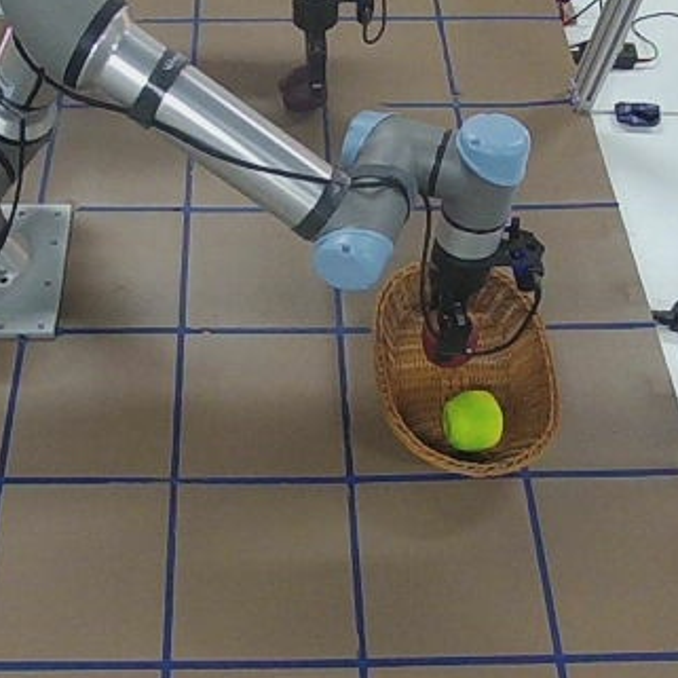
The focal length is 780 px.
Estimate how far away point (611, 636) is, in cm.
95.8
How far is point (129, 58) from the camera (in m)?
0.725
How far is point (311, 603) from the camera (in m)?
0.982
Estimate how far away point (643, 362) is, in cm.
114.9
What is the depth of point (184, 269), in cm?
124.2
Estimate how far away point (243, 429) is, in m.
1.103
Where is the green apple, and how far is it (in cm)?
(474, 419), 100.5 cm
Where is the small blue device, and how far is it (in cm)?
(626, 113), 149.4 cm
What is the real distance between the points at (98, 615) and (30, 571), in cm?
10.9
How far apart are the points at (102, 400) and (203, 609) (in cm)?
33.4
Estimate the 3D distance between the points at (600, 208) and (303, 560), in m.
0.784
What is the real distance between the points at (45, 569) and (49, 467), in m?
0.141
